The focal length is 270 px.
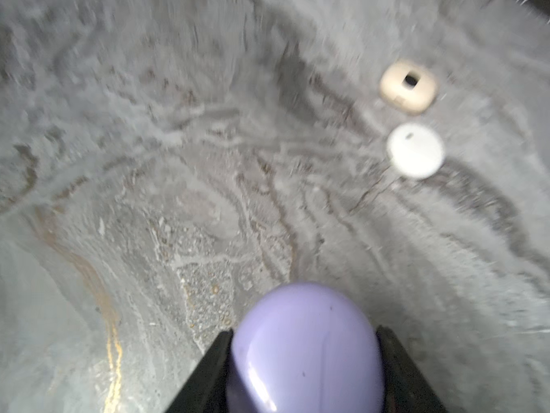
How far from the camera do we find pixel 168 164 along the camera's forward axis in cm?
22.3

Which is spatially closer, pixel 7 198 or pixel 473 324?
pixel 473 324

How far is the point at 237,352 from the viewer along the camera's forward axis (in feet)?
0.276

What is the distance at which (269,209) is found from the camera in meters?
0.211

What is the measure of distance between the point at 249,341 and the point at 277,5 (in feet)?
1.140

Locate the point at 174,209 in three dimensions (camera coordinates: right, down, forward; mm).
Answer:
(-72, 2, 208)

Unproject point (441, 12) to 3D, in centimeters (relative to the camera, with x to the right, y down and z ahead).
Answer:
(22.4, -24.3, 32.9)

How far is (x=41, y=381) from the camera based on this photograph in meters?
0.167

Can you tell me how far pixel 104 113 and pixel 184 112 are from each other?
0.063m

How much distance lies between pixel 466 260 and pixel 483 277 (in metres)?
0.016

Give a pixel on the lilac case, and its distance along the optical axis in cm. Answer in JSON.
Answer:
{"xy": [307, 376], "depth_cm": 7.7}

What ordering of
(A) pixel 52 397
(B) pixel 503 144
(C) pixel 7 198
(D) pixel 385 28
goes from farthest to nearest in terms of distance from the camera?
(D) pixel 385 28
(B) pixel 503 144
(C) pixel 7 198
(A) pixel 52 397

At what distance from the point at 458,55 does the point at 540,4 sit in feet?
0.781

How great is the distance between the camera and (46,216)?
0.668 feet

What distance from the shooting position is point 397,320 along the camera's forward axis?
0.182 metres

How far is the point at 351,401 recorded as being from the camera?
0.075m

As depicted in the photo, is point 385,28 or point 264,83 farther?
point 385,28

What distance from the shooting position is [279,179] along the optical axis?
22.1cm
